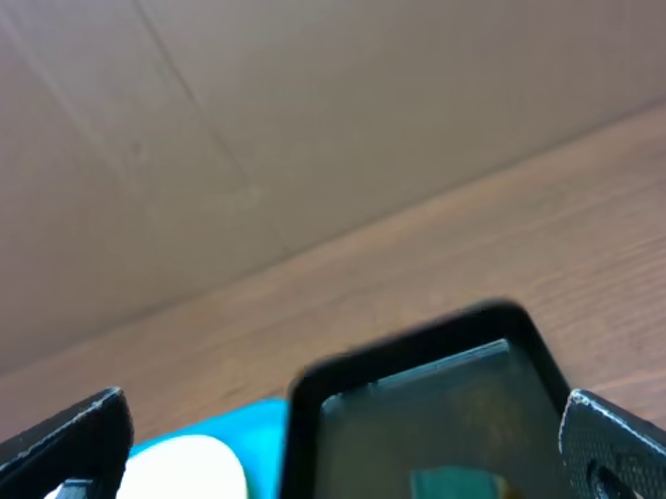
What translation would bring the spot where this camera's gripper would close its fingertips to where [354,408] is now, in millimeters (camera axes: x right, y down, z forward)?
(15, 92, 263)

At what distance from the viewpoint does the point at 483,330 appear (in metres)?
0.34

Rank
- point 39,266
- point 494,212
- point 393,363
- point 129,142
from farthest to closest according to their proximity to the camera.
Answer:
point 39,266
point 129,142
point 494,212
point 393,363

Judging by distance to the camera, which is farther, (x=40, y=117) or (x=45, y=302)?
(x=45, y=302)

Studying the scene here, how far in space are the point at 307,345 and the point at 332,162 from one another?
25.7 centimetres

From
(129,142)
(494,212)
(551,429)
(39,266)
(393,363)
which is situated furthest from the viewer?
(39,266)

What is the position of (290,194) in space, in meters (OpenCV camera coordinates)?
(-0.058, -0.076, 0.630)

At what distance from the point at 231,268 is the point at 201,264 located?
1.75 inches

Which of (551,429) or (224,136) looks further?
(224,136)

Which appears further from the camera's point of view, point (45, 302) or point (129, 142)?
point (45, 302)

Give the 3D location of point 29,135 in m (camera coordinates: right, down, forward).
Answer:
(-0.397, -0.150, 0.594)

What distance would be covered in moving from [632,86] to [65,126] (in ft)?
2.38

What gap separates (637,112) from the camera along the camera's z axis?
1.856 feet

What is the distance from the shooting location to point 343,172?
0.61 meters

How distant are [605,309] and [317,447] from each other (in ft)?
0.79

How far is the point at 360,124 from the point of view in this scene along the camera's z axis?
57.9 cm

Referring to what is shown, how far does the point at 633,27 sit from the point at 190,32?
522mm

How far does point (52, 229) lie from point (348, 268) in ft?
1.46

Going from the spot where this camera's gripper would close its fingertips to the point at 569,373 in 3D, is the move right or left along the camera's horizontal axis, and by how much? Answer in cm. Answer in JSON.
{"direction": "right", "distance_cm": 15.9}

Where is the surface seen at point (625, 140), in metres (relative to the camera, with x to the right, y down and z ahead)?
(0.350, -0.130, 0.525)

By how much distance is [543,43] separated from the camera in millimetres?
528

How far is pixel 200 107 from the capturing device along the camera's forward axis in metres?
0.57

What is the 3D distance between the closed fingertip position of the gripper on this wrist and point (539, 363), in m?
0.25

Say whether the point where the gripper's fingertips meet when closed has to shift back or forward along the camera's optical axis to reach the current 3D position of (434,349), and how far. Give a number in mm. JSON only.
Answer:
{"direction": "forward", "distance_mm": 257}

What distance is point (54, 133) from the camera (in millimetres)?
592

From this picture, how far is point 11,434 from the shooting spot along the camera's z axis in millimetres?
603

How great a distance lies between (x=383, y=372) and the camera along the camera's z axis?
1.193 feet
